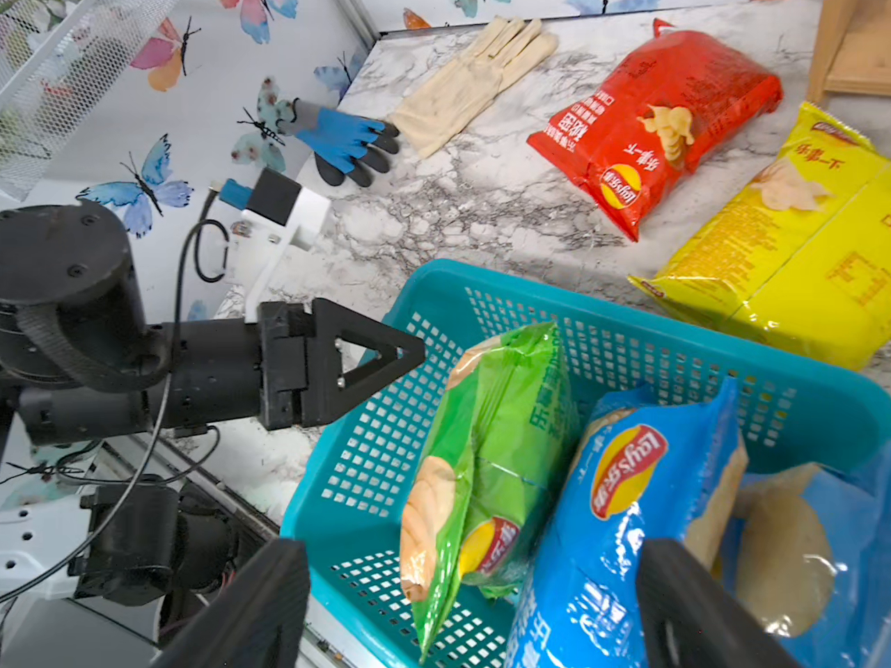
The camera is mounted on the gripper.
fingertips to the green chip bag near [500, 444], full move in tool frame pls 1.9 centimeters right, 7.6 centimeters down and 11.9 centimeters forward
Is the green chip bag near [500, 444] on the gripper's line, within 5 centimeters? no
